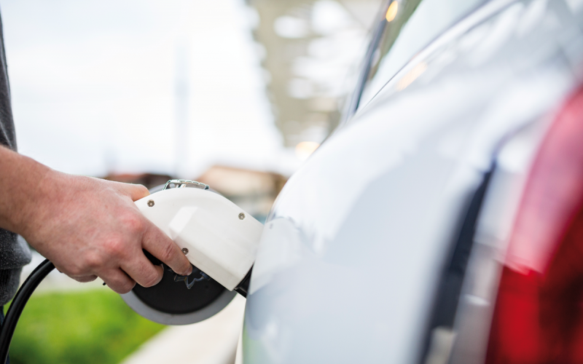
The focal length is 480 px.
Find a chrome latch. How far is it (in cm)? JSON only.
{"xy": [184, 184], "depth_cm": 48.9}
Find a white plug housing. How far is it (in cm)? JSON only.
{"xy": [207, 231], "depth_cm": 45.1}
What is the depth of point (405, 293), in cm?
28.4
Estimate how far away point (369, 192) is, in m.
0.310
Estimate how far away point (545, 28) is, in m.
0.286
